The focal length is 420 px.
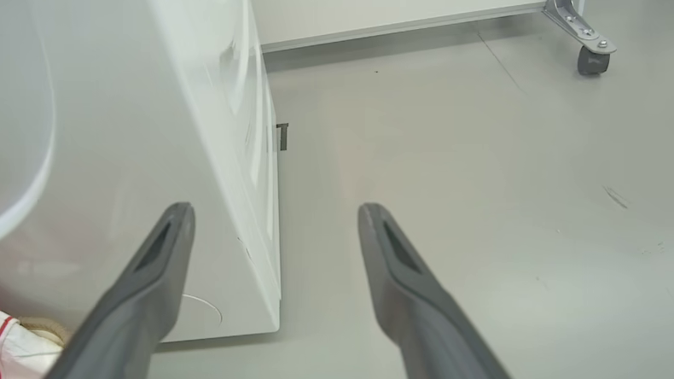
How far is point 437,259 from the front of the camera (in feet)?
1.742

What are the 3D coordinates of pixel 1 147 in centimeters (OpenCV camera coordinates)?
(-23.0, -3.0, 25.3)

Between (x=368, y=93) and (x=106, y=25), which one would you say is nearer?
(x=106, y=25)

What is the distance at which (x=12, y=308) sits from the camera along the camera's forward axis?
0.345 metres

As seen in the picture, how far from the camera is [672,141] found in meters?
0.655

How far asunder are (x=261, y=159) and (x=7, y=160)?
0.283m

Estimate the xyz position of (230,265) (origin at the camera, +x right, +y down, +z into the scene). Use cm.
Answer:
(-9.1, 6.5, 34.8)

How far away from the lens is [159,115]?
0.789 ft

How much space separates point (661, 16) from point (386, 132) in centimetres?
62.3

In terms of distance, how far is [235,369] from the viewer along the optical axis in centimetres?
43.7

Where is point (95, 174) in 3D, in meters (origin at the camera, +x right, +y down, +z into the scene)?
(-0.162, -0.011, 0.261)

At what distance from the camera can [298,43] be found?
0.839 m

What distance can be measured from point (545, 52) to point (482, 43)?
114 millimetres

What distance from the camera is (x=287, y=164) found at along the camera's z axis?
68.8cm

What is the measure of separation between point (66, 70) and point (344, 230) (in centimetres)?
41.6

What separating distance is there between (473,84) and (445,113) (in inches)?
3.98

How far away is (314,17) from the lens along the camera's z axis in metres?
0.810

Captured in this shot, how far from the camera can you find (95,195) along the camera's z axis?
27.3cm

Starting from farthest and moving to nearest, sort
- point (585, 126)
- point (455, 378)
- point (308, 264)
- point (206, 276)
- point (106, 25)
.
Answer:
point (585, 126)
point (308, 264)
point (206, 276)
point (106, 25)
point (455, 378)

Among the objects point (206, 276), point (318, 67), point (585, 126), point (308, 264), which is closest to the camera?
point (206, 276)

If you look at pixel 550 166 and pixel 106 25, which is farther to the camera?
pixel 550 166

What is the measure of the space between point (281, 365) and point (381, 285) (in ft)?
1.275

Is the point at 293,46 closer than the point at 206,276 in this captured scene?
No
